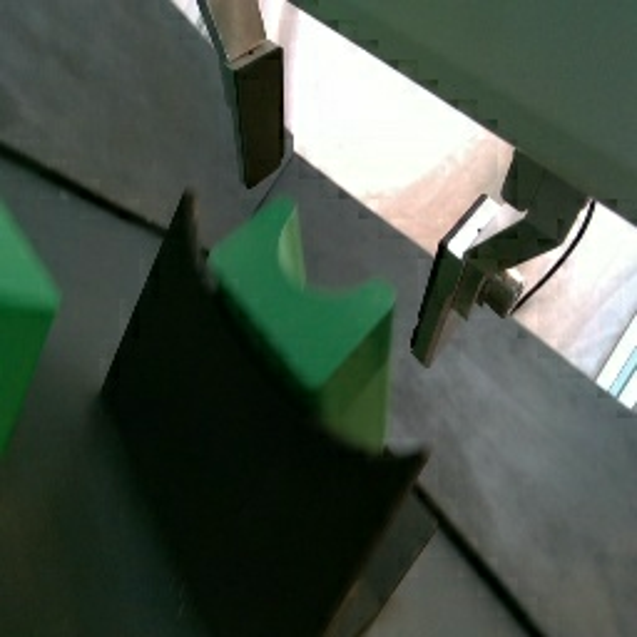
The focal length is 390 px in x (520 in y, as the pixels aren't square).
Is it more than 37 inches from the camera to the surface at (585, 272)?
No

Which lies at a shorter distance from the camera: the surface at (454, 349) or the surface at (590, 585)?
surface at (590, 585)

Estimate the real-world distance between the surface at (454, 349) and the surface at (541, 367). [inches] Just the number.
3.3

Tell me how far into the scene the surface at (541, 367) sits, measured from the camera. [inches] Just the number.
14.8

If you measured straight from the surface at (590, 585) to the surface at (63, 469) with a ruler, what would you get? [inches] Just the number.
12.9

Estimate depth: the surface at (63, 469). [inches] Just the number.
5.0

